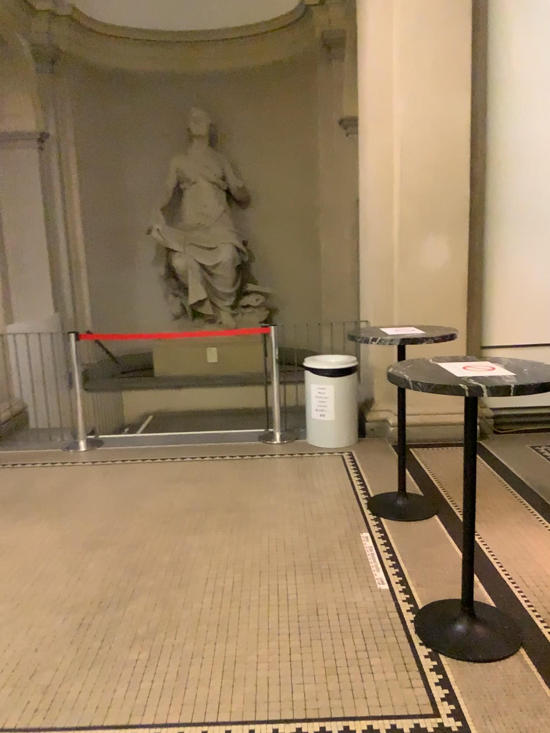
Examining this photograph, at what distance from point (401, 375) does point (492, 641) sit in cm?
116

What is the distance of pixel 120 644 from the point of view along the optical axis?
2.54 meters

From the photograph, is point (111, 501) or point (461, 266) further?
point (461, 266)

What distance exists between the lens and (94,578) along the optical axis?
10.1 ft

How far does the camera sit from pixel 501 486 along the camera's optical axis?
4051mm

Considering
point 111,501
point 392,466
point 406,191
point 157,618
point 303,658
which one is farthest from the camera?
point 406,191

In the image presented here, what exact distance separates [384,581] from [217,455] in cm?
227

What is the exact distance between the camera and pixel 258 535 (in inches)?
138

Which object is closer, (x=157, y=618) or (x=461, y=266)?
(x=157, y=618)

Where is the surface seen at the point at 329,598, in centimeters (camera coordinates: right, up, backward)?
(26, -111, -282)

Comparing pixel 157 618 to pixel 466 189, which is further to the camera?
pixel 466 189

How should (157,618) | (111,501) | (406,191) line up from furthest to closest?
1. (406,191)
2. (111,501)
3. (157,618)

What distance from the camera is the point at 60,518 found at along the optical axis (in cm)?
383

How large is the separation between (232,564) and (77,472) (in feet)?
6.42

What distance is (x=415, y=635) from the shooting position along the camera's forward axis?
8.13 feet

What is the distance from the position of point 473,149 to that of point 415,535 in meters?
3.17

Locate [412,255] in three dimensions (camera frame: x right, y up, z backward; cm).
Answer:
(113, 84, -498)

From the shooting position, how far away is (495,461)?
446 cm

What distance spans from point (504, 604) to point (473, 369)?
3.86ft

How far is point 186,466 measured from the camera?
4.73 m

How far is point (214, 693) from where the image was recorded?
224cm

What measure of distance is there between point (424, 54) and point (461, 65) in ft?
1.00

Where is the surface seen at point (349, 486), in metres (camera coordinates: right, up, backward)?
(0.52, -0.88, -4.17)
